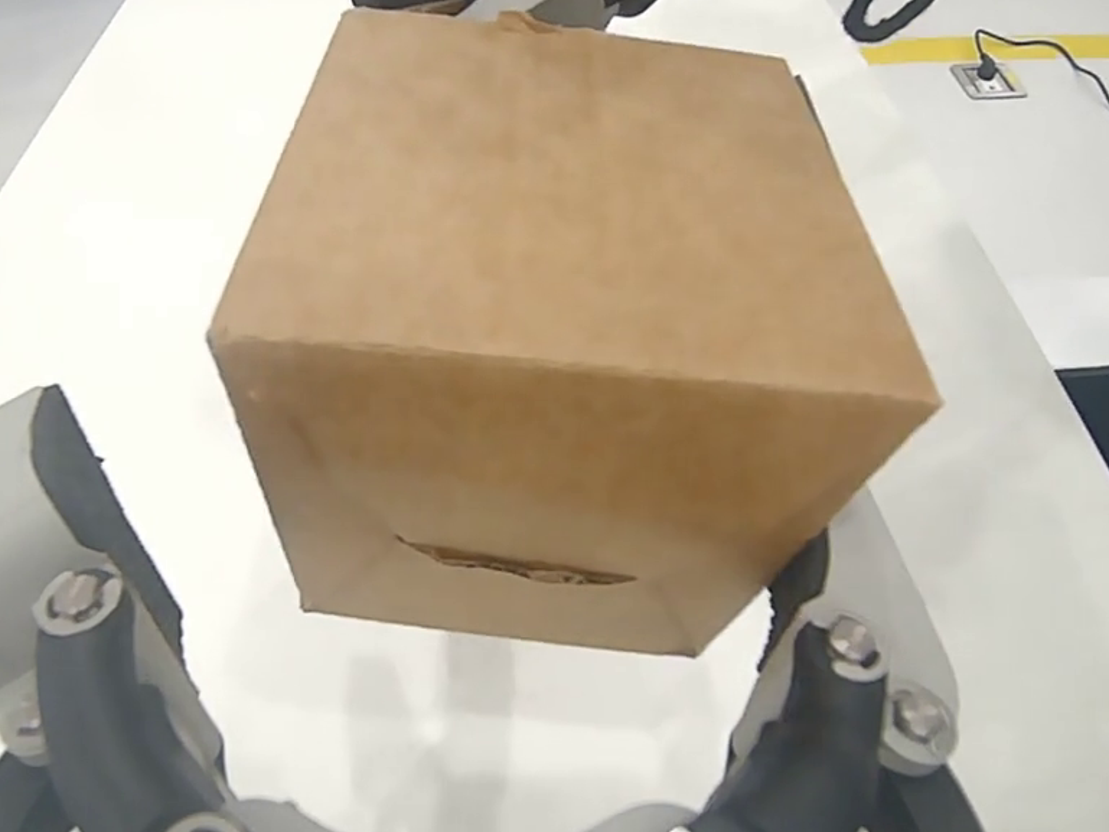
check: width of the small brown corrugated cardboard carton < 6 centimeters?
No
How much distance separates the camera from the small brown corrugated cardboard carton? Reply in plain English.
7.5 centimeters.
